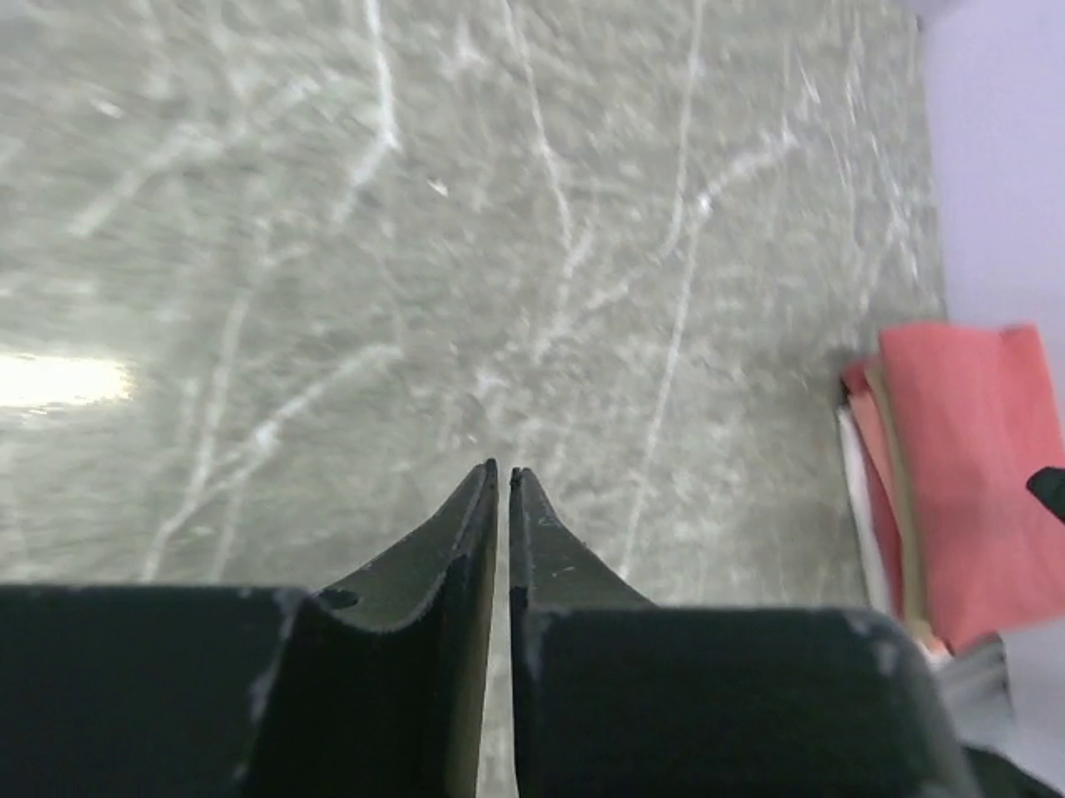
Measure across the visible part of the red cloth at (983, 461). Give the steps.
Physical size ~ 24.6 cm
Endpoints: (959, 327), (1014, 625)
Size in pixels = sqrt((1014 - 959)**2 + (625 - 327)**2) = 303 px
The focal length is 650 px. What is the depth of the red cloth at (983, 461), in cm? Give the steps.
Depth = focal length * physical size / size in pixels = 650 * 24.6 / 303 = 52.8 cm
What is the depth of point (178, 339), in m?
0.328
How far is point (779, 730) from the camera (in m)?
0.030
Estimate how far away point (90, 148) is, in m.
0.315
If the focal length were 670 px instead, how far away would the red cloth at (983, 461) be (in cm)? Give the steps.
Depth = focal length * physical size / size in pixels = 670 * 24.6 / 303 = 54.4 cm
